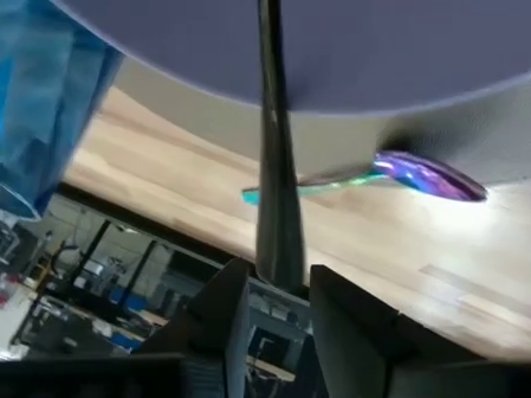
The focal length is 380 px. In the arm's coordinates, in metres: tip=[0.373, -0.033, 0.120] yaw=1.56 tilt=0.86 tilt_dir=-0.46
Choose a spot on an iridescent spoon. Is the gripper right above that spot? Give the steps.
Iridescent spoon: pixel (423, 174)
Spot straight below the gripper: (309, 223)
Gap right in the picture ≈ 0.037 m
Gap up in the picture ≈ -0.056 m (measured parallel to the ground, though from here the point appears above the landing spot)
Picture right, in the arm's axes = (cos(yaw), sin(yaw)) = (cos(1.56), sin(1.56)) = (0.011, 1.000)
Picture up, in the arm's axes = (-sin(yaw), cos(yaw)) = (-1.000, 0.011)
Move = gap right * picture right + gap up * picture up = 0.037 * (0.011, 1.000) + (-0.056) * (-1.000, 0.011) = (0.056, 0.036) m
Target = tip + move = (0.373, -0.033) + (0.056, 0.036) = (0.429, 0.003) m
Distance to move = sqrt(0.056^2 + 0.036^2) = 0.067 m
Lined up (within 0.02 m)? 0.067 >= 0.02, so no
